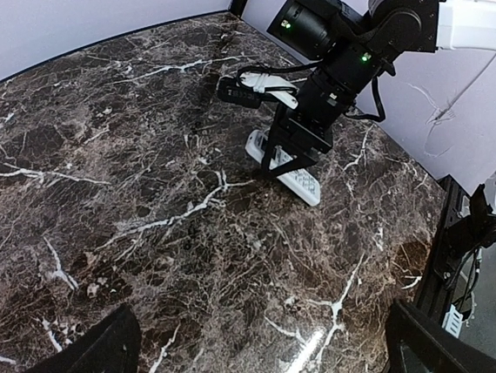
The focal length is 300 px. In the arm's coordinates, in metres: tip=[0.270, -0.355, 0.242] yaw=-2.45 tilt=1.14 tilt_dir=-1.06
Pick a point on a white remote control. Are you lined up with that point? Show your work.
White remote control: at (300, 181)
Spot straight below the gripper: (183, 351)
Offset right in the image ≈ 0.134 m
Offset up in the image ≈ 0.228 m
Image right, in the arm's axes = (cos(yaw), sin(yaw)) = (cos(-2.45), sin(-2.45)) = (-0.770, -0.638)
Image up, in the arm's axes = (-sin(yaw), cos(yaw)) = (0.638, -0.770)
Move = offset right * image right + offset up * image up = 0.134 * (-0.770, -0.638) + 0.228 * (0.638, -0.770) = (0.042, -0.261) m
Target = tip + move = (0.270, -0.355) + (0.042, -0.261) = (0.312, -0.616) m
Length of the move = sqrt(0.042^2 + (-0.261)^2) = 0.264 m
Lined up (within 0.02 m)? 0.264 >= 0.02, so no
